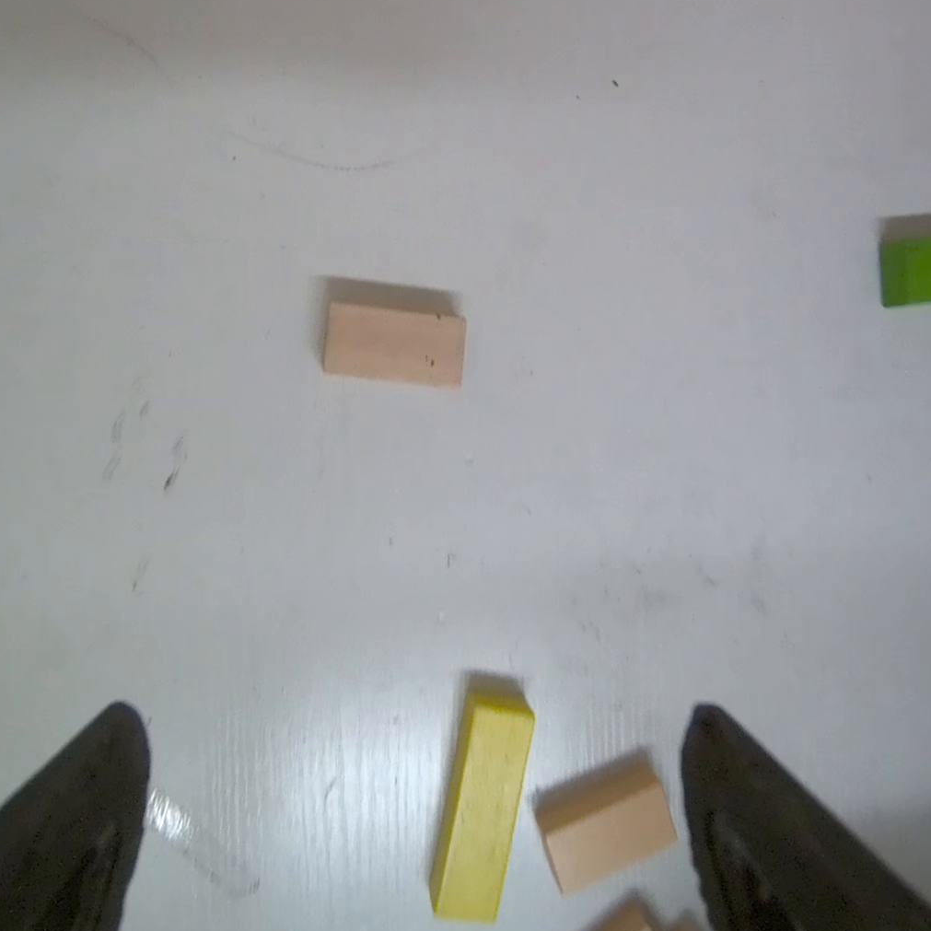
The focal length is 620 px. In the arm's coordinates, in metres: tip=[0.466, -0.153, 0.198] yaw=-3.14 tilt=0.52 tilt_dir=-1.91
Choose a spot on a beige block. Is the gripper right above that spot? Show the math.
Beige block: at (410, 347)
Going straight down, the gripper lands at: (339, 521)
Error right in the picture: about 0.028 m
Error up in the picture: about 0.069 m
Picture right, in the arm's axes = (cos(yaw), sin(yaw)) = (cos(-3.14), sin(-3.14)) = (-1.000, -0.002)
Picture up, in the arm's axes = (-sin(yaw), cos(yaw)) = (0.002, -1.000)
Move = error right * picture right + error up * picture up = 0.028 * (-1.000, -0.002) + 0.069 * (0.002, -1.000) = (-0.028, -0.069) m
Target = tip + move = (0.466, -0.153) + (-0.028, -0.069) = (0.438, -0.222) m
Length of the move = sqrt((-0.028)^2 + (-0.069)^2) = 0.074 m
Lined up (within 0.02 m)? 0.074 >= 0.02, so no
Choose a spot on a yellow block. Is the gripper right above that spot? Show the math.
Yellow block: at (483, 799)
Going straight down, the gripper lands at: (339, 521)
Error right in the picture: about 0.062 m
Error up in the picture: about -0.113 m
Picture right, in the arm's axes = (cos(yaw), sin(yaw)) = (cos(-3.14), sin(-3.14)) = (-1.000, -0.002)
Picture up, in the arm's axes = (-sin(yaw), cos(yaw)) = (0.002, -1.000)
Move = error right * picture right + error up * picture up = 0.062 * (-1.000, -0.002) + (-0.113) * (0.002, -1.000) = (-0.062, 0.113) m
Target = tip + move = (0.466, -0.153) + (-0.062, 0.113) = (0.404, -0.040) m
Length of the move = sqrt((-0.062)^2 + 0.113^2) = 0.129 m
Lined up (within 0.02 m)? 0.129 >= 0.02, so no
